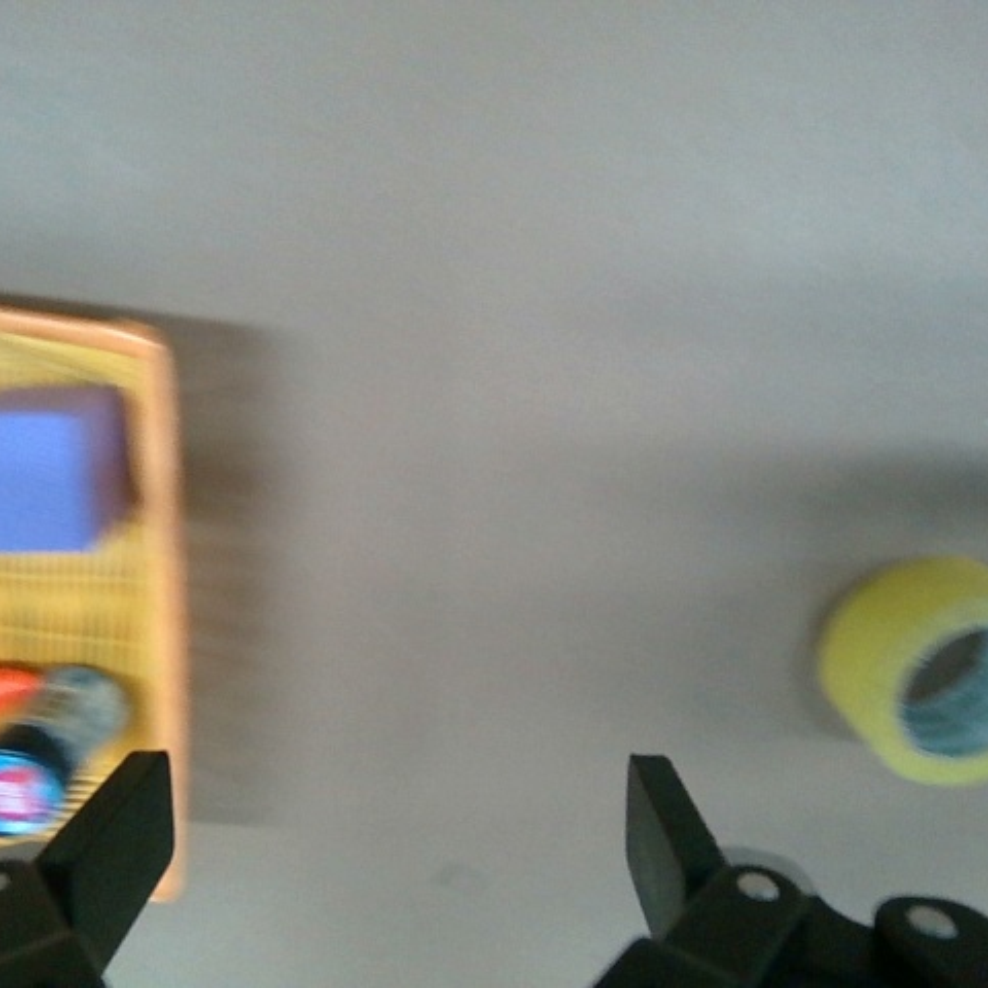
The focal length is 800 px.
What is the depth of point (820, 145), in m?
0.354
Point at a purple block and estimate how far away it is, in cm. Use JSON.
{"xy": [27, 462], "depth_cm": 31.9}
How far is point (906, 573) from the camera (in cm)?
41.3
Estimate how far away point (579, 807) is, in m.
0.467
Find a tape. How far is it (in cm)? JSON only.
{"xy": [962, 674], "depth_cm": 44.4}
